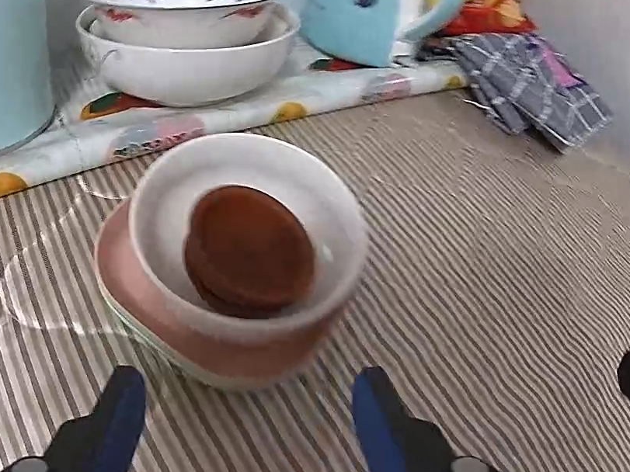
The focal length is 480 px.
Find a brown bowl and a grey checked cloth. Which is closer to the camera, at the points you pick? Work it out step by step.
Brown bowl: pixel (249, 261), depth ≈ 24.4 cm
Grey checked cloth: pixel (521, 79), depth ≈ 46.8 cm
Depths: 24.4 < 46.8
Closer: brown bowl
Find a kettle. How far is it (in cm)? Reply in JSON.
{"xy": [366, 12], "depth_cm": 45.4}
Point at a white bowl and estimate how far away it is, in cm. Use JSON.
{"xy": [198, 167], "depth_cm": 26.3}
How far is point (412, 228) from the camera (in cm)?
36.4
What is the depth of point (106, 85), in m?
0.42
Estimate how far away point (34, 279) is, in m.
0.28
